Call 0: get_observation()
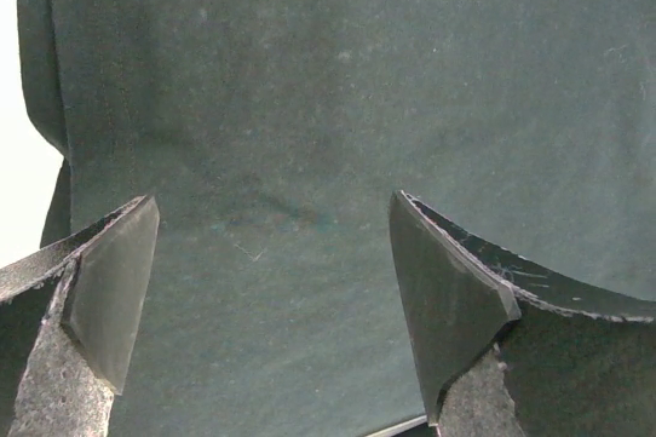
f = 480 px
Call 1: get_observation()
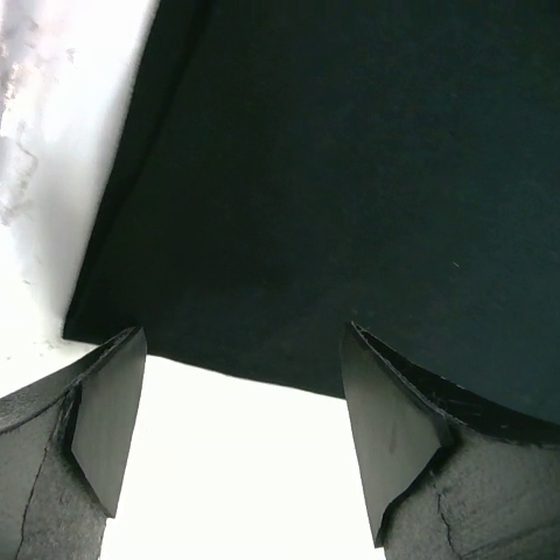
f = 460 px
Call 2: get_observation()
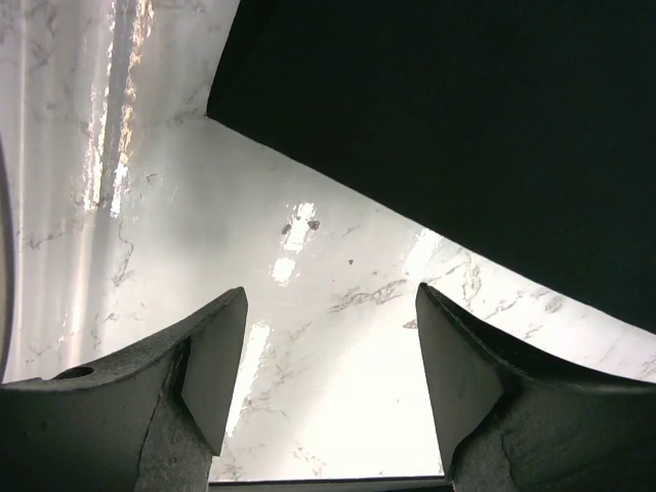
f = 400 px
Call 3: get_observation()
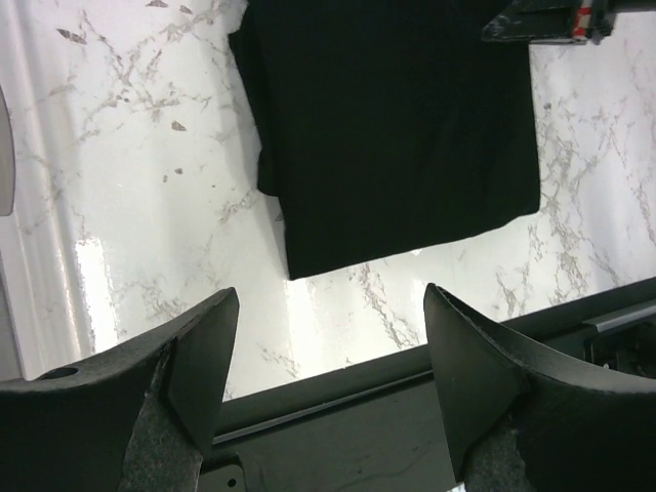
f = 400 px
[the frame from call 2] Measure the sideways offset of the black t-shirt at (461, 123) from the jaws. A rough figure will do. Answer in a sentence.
The side offset from the fingertips to the black t-shirt at (461, 123) works out to 2 inches to the right.
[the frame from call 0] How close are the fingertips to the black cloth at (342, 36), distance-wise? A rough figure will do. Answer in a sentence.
Measured at the fingertips, my distance to the black cloth at (342, 36) is 4 inches.
